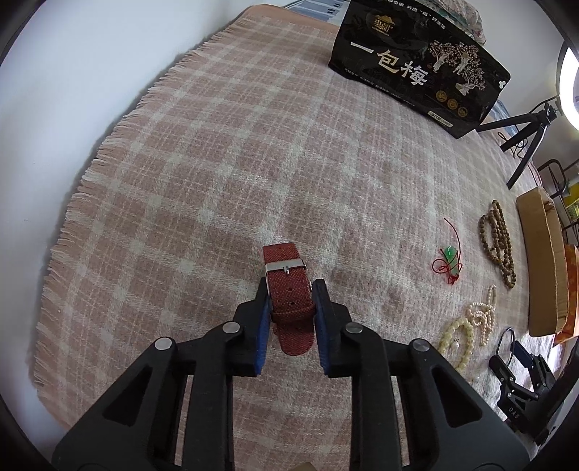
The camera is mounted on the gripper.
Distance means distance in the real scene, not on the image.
measured distance the spot at pixel (x=194, y=187) to the spot at pixel (x=320, y=173) ... 10.2 centimeters
red woven watch pixel ... (x=288, y=286)
